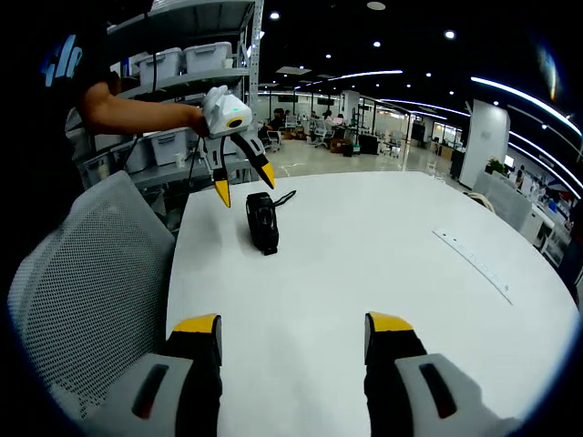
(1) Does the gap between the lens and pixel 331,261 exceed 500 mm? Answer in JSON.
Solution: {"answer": false}
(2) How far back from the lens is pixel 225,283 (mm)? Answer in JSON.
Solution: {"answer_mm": 268}
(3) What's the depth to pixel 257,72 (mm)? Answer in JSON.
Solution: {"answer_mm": 754}
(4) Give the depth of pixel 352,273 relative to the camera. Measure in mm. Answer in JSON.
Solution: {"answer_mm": 293}
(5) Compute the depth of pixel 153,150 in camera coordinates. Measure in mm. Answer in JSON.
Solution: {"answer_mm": 1043}
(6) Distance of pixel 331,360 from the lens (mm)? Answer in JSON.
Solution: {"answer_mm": 176}
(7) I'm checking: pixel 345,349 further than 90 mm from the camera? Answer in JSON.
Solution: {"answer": true}
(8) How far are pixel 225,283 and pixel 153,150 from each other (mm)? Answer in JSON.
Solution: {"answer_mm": 1357}
